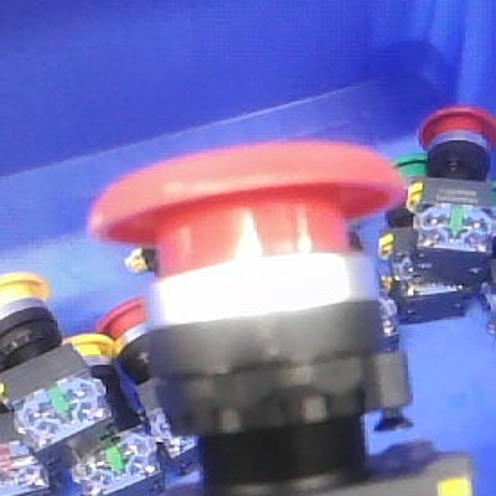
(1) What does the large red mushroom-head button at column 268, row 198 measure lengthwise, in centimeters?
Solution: 4.0 cm
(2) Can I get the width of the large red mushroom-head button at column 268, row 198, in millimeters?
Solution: 12 mm
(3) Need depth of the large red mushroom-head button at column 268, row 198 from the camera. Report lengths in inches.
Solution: 4.2 in
